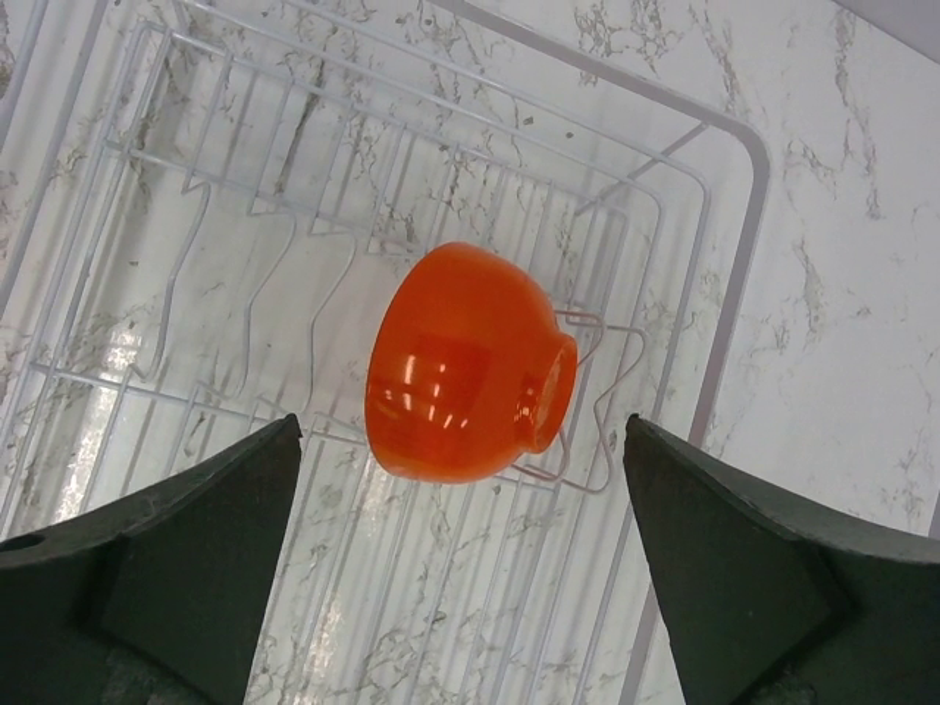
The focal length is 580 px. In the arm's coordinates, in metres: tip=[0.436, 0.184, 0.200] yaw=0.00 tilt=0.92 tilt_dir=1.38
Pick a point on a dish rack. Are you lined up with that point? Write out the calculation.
Dish rack: at (288, 147)
Spot straight below the gripper: (414, 414)
Gap right in the image: about -0.053 m
Gap up in the image: about 0.140 m
Image right, in the arm's axes = (cos(yaw), sin(yaw)) = (cos(0.00), sin(0.00)) = (1.000, 0.000)
Image up, in the arm's axes = (-sin(yaw), cos(yaw)) = (0.000, 1.000)
Move = gap right * image right + gap up * image up = -0.053 * (1.000, 0.000) + 0.140 * (0.000, 1.000) = (-0.053, 0.140) m
Target = tip + move = (0.436, 0.184) + (-0.053, 0.140) = (0.383, 0.324) m
Length of the move = sqrt((-0.053)^2 + 0.140^2) = 0.150 m
Lined up (within 0.02 m)? 0.150 >= 0.02, so no
